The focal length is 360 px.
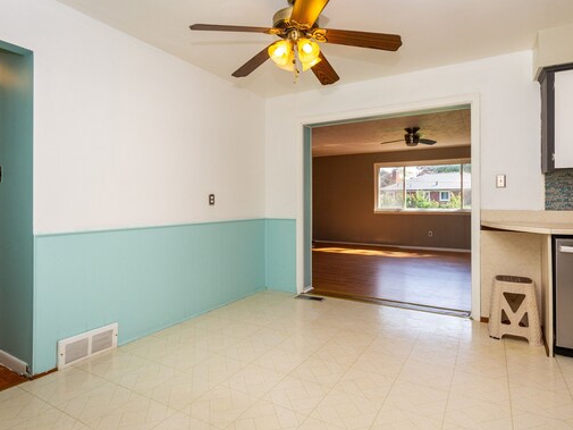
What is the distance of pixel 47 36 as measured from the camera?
227 cm

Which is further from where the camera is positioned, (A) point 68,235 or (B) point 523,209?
(B) point 523,209

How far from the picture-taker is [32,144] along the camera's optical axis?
7.25 feet

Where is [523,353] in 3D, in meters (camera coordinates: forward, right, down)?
(2.55, 1.69, 0.98)

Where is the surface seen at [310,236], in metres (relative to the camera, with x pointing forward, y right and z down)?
(4.55, 0.31, 0.27)

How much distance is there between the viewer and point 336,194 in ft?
30.7

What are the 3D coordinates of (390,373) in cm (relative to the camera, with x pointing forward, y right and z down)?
(227, 66, 100)

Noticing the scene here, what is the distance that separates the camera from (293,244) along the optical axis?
13.9ft

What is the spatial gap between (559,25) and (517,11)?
0.48m

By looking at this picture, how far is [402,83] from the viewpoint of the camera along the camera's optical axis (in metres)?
3.57

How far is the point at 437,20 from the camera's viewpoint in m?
2.54

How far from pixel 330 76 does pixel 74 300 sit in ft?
7.63

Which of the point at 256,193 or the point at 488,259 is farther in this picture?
the point at 256,193

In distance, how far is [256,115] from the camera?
4272 millimetres

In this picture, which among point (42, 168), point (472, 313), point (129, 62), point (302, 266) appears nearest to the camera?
point (42, 168)

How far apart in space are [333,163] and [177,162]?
661 cm

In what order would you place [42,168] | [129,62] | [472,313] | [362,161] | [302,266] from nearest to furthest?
[42,168]
[129,62]
[472,313]
[302,266]
[362,161]

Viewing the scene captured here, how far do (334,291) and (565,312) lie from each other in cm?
234

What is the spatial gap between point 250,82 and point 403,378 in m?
3.11

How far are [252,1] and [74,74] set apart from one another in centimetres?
129

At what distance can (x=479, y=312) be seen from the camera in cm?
322

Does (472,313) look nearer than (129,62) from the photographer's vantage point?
No

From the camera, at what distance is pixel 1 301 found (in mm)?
2443
